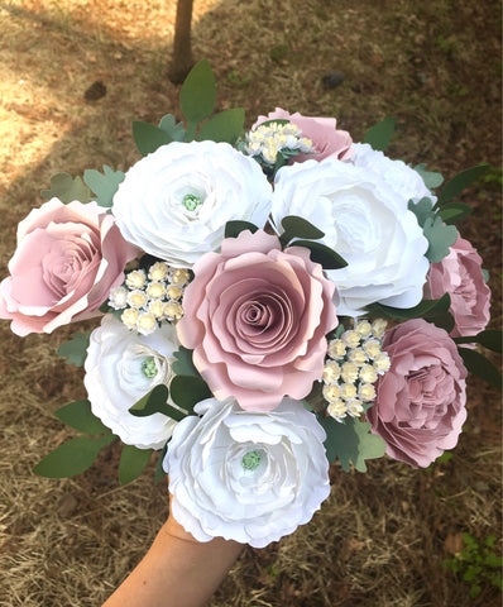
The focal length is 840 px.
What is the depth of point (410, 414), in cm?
51.6
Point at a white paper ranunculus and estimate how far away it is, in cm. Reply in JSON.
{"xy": [247, 471], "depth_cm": 49.8}
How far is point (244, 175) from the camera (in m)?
0.497
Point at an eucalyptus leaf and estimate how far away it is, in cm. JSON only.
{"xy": [72, 457], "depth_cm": 56.0}
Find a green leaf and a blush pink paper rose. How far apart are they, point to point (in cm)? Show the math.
Green leaf: pixel (412, 311), depth ≈ 50.8 cm
Blush pink paper rose: pixel (258, 320), depth ≈ 46.8 cm
Difference in the image plane ≈ 9.4 cm
Depth difference = 50.8 − 46.8 = 4.0 cm
Total distance = √(difference in the image plane² + depth difference²) = √(9.4² + 4.0²) = 10.2 cm
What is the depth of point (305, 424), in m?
0.482
